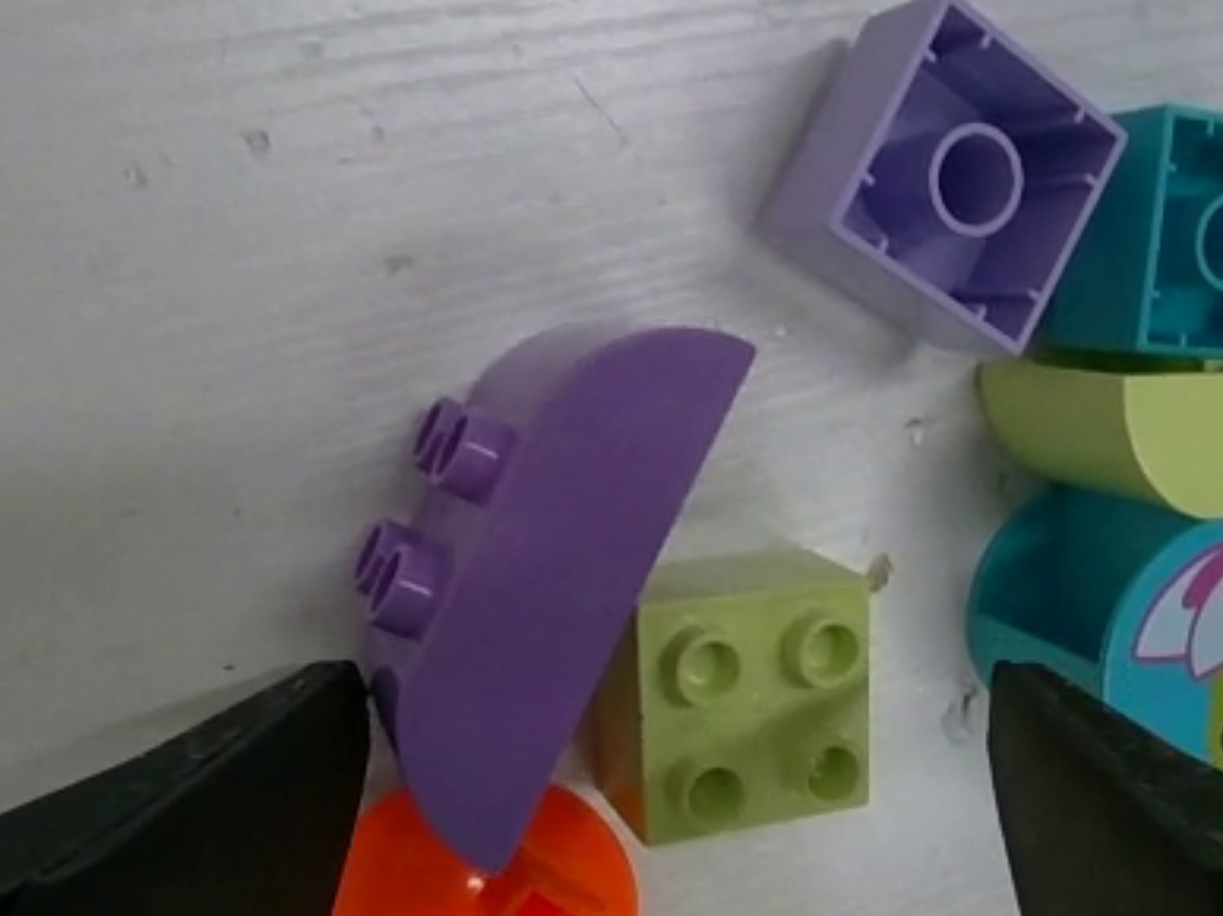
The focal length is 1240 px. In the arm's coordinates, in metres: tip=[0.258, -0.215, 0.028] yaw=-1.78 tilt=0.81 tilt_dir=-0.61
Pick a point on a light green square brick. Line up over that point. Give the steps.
Light green square brick: pixel (731, 702)
Where the gripper would land: (667, 688)
Error right in the image ≈ 0.009 m
Error up in the image ≈ -0.003 m
Image right, in the arm's axes = (cos(yaw), sin(yaw)) = (cos(-1.78), sin(-1.78)) = (-0.208, -0.978)
Image up, in the arm's axes = (-sin(yaw), cos(yaw)) = (0.978, -0.208)
Move = error right × image right + error up × image up = 0.009 × (-0.208, -0.978) + (-0.003) × (0.978, -0.208) = (-0.005, -0.008) m
Target = tip + move = (0.258, -0.215) + (-0.005, -0.008) = (0.253, -0.223) m
Distance to move = √((-0.005)² + (-0.008)²) = 0.009 m
Lined up to begin with (within 0.02 m)? 0.009 < 0.02, so yes
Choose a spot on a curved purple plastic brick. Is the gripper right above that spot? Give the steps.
Curved purple plastic brick: pixel (564, 465)
Where the gripper would land: (667, 688)
Error right in the image ≈ -0.016 m
Error up in the image ≈ 0.029 m
Image right, in the arm's axes = (cos(yaw), sin(yaw)) = (cos(-1.78), sin(-1.78)) = (-0.208, -0.978)
Image up, in the arm's axes = (-sin(yaw), cos(yaw)) = (0.978, -0.208)
Move = error right × image right + error up × image up = -0.016 × (-0.208, -0.978) + 0.029 × (0.978, -0.208) = (0.032, 0.010) m
Target = tip + move = (0.258, -0.215) + (0.032, 0.010) = (0.290, -0.205) m
Distance to move = √(0.032² + 0.010²) = 0.034 m
Lined up (within 0.02 m)? 0.034 ≥ 0.02, so no
